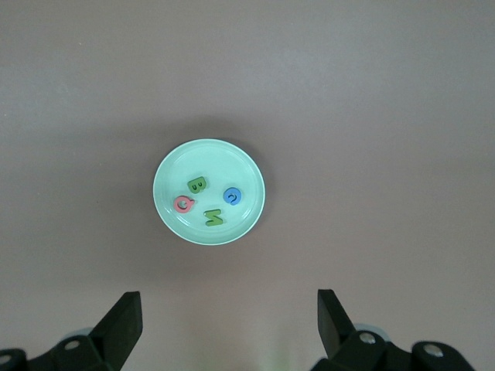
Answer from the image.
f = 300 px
Can you tell how far the pale green plate at pixel 174,225 is from the camera, in metres? Answer in JSON.
Answer:
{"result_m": 0.55}
Q: lateral offset of the pale green plate at pixel 174,225 from the end effector's fingertips. Answer in metres. Answer in JSON. Positive means left.
Answer:
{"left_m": 0.12}
